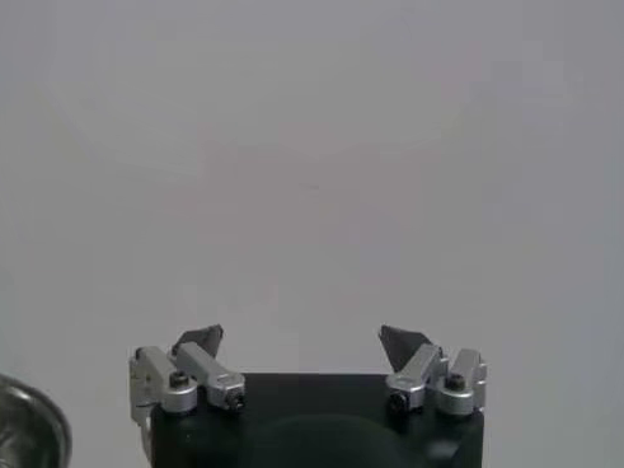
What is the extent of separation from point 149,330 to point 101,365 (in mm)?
85

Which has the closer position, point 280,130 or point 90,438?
point 280,130

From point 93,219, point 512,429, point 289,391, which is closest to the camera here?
point 289,391

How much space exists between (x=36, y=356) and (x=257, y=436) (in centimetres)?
54.0

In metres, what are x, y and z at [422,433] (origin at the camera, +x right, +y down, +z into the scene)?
(0.035, 0.064, 0.137)

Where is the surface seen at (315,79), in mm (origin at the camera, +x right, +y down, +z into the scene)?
(3, -166, 455)

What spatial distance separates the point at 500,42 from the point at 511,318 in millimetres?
261

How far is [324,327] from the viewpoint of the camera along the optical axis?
0.430m

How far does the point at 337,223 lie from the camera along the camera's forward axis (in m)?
0.435

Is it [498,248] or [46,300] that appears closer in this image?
[498,248]

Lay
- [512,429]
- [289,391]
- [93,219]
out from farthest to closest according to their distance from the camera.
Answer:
[93,219] > [512,429] > [289,391]

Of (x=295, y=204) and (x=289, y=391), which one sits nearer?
(x=289, y=391)

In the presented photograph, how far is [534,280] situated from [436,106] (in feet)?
0.625

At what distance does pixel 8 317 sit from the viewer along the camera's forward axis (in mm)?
523

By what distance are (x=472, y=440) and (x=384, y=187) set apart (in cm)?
30.9

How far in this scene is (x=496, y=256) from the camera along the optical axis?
41.2 centimetres

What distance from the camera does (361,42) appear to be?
442 millimetres

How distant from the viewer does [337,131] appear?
1.456 ft

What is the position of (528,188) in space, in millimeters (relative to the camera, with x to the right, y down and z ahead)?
(203, -43, 412)

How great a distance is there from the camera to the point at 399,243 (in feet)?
1.380

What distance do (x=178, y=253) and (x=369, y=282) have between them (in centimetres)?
22.9

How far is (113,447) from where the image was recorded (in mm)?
513

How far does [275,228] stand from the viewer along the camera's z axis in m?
0.460
